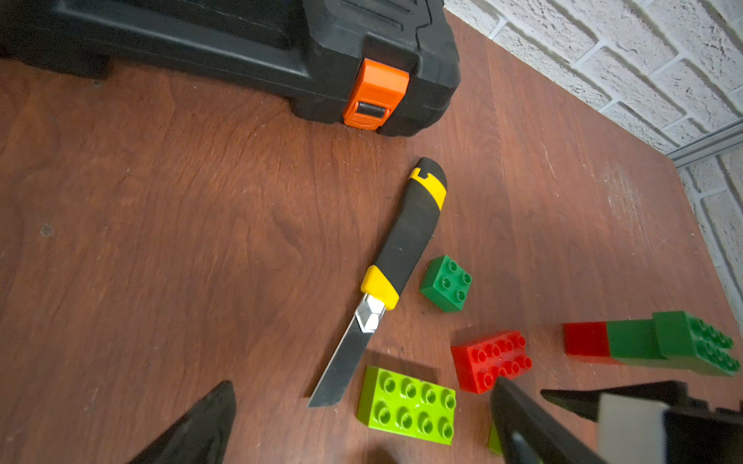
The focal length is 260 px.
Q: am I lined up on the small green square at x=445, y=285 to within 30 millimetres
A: No.
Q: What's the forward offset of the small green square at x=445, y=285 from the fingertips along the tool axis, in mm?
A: Approx. 108 millimetres.
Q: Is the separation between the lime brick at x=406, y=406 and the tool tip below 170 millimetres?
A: Yes.
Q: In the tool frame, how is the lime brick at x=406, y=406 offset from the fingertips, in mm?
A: Measured from the fingertips in the gripper frame, the lime brick at x=406, y=406 lies 26 millimetres right, 77 millimetres down and 41 millimetres forward.
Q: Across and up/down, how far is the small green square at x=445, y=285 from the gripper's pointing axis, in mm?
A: It's 63 millimetres right and 37 millimetres down in the gripper's frame.
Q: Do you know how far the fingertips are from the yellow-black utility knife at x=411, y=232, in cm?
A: 13 centimetres in a straight line.
